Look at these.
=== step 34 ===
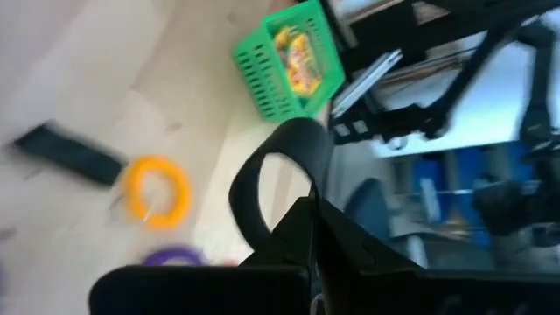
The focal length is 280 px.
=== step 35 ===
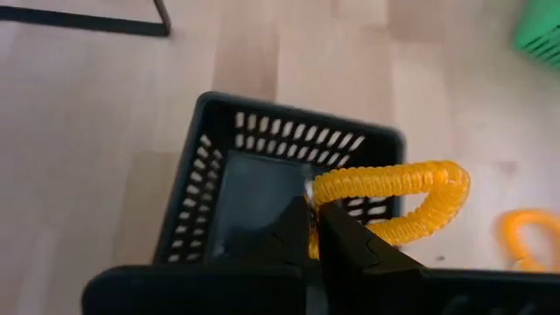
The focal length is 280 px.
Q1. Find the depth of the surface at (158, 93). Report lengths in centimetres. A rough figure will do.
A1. Relative to the camera, the surface at (158, 93) sits at a depth of 21cm.

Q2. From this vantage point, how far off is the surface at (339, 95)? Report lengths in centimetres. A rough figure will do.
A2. Seen from the camera, the surface at (339, 95) lies at a depth of 22cm.

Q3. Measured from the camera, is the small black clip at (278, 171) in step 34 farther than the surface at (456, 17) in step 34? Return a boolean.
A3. false

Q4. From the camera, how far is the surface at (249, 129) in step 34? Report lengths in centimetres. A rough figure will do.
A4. The z-distance from the camera to the surface at (249, 129) in step 34 is 31cm.

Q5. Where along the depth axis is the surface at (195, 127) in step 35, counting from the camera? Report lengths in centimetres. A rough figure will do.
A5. The surface at (195, 127) in step 35 appears at a camera distance of 15cm.

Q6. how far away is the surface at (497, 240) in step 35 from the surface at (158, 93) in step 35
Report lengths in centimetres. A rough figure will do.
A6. The real-world distance between the surface at (158, 93) in step 35 and the surface at (497, 240) in step 35 is approximately 27cm.

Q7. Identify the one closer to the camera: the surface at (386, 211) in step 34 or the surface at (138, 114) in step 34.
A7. The nearer to the camera, of the surface at (386, 211) in step 34 and the surface at (138, 114) in step 34, is the surface at (138, 114) in step 34.

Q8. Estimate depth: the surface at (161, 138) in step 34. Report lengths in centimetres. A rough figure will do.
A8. The camera's distance to the surface at (161, 138) in step 34 comes out to 22cm.

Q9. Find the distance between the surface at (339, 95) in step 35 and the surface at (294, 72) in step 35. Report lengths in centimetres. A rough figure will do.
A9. The real-world distance between the surface at (339, 95) in step 35 and the surface at (294, 72) in step 35 is approximately 4cm.

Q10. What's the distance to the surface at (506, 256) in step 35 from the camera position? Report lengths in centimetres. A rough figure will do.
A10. Along the camera's viewing axis, the surface at (506, 256) in step 35 is 20cm out.

